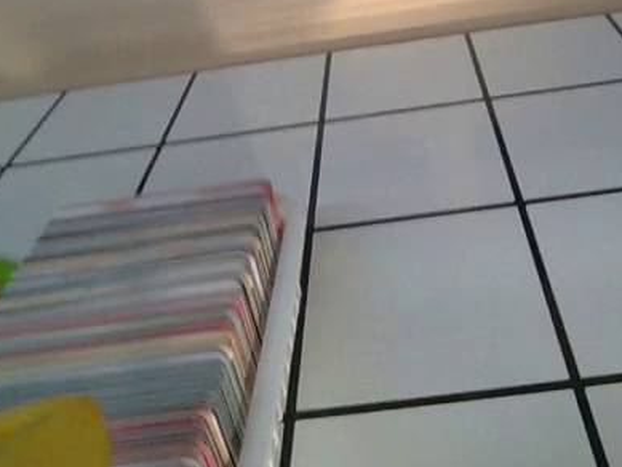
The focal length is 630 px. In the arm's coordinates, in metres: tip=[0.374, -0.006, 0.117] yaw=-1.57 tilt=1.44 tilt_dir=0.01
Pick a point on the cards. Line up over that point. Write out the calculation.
Cards: pixel (143, 298)
Spot straight below the gripper: below the picture
Error right in the picture: about -0.086 m
Error up in the picture: about 0.085 m
Picture right, in the arm's axes = (cos(yaw), sin(yaw)) = (cos(-1.57), sin(-1.57)) = (0.001, -1.000)
Picture up, in the arm's axes = (-sin(yaw), cos(yaw)) = (1.000, 0.001)
Move = error right * picture right + error up * picture up = -0.086 * (0.001, -1.000) + 0.085 * (1.000, 0.001) = (0.085, 0.086) m
New position = tip + move = (0.374, -0.006) + (0.085, 0.086) = (0.459, 0.080) m
Length of the move = sqrt(0.085^2 + 0.086^2) = 0.121 m
Lined up before the move (within 0.02 m)? 0.121 >= 0.02, so no
